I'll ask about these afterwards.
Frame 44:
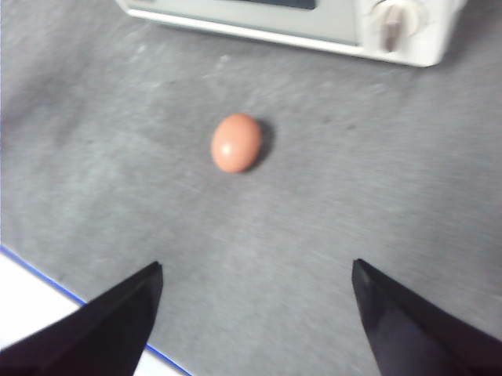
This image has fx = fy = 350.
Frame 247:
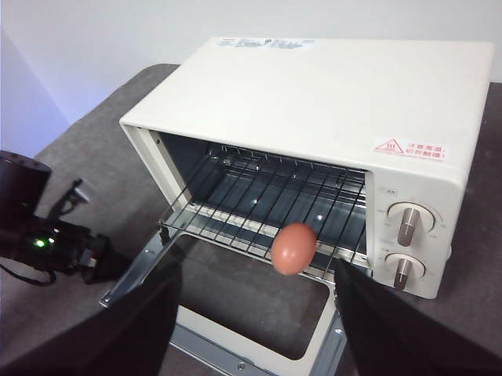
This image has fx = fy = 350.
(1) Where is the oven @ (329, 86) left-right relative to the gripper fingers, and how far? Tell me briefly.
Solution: About 75mm right.
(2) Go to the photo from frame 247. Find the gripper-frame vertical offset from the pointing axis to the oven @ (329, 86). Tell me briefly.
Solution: Target offset 36mm up.
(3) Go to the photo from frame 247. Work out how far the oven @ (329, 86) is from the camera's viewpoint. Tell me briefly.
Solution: The camera is 369mm from the oven @ (329, 86).
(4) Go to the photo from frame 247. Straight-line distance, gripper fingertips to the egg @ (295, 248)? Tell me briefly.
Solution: 252mm away.
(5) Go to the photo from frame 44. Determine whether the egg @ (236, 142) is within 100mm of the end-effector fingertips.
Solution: Nope.
